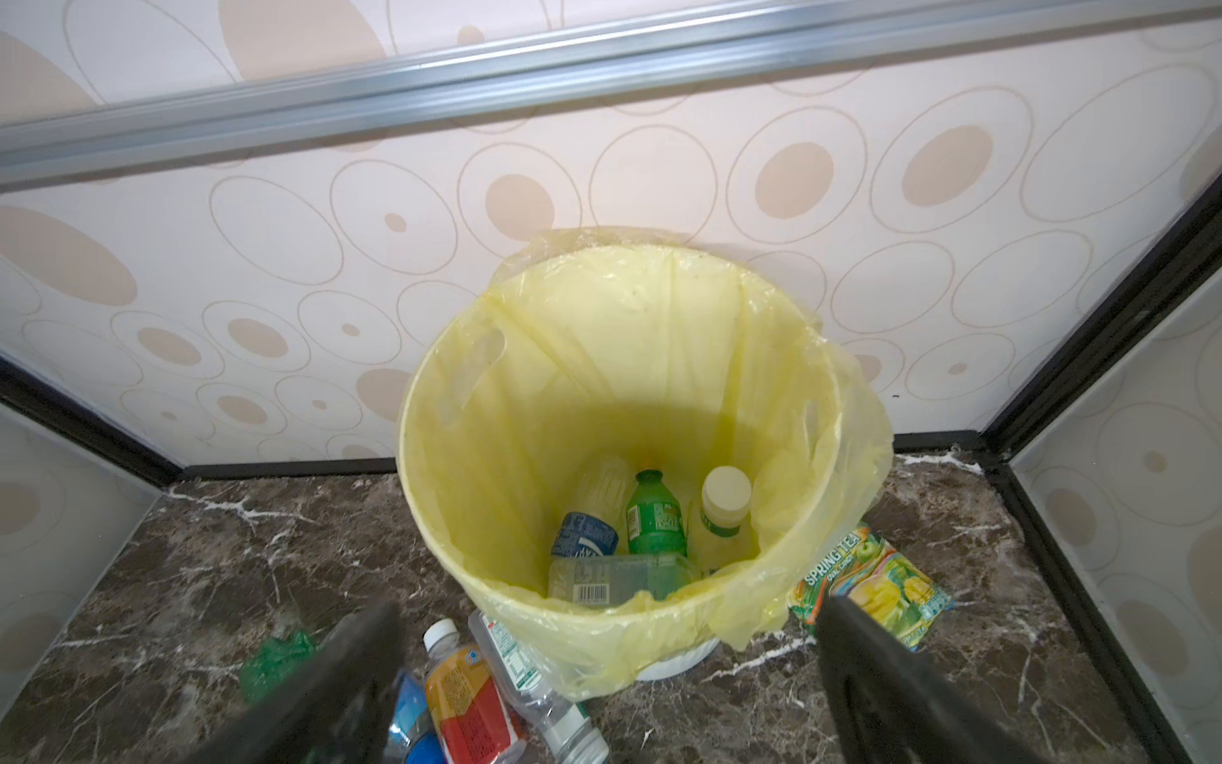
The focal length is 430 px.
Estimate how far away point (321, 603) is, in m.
0.50
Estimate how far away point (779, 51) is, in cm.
24.8
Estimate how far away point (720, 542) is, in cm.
37.8
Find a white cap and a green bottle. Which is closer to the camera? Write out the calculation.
White cap: at (727, 486), depth ~ 35.3 cm
Green bottle: at (655, 518), depth ~ 44.0 cm
Depths: 35.3 < 44.0
Closer to the camera: white cap
